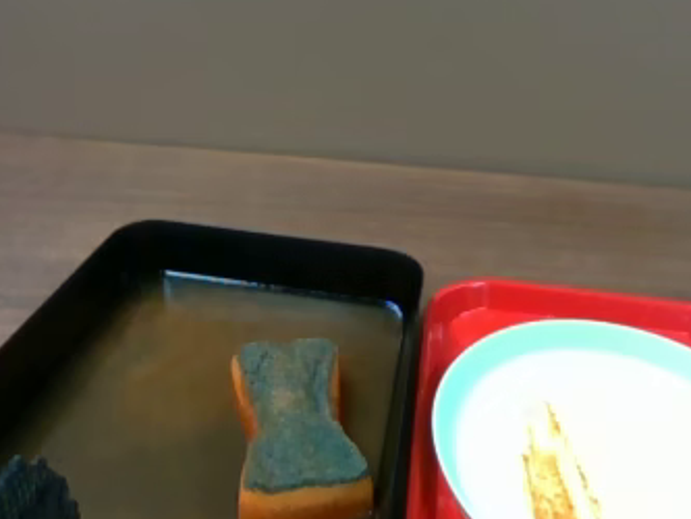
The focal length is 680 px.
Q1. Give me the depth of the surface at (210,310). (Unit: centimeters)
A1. 40.8 cm or so.

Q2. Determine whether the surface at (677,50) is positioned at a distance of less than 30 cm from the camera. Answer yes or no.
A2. No

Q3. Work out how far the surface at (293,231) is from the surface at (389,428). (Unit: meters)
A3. It's about 0.219 m.

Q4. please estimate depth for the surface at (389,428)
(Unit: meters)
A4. 0.321 m from the camera.

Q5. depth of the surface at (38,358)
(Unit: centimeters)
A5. I'd say 34.3 cm.

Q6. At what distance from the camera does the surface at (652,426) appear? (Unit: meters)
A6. I'd say 0.337 m.

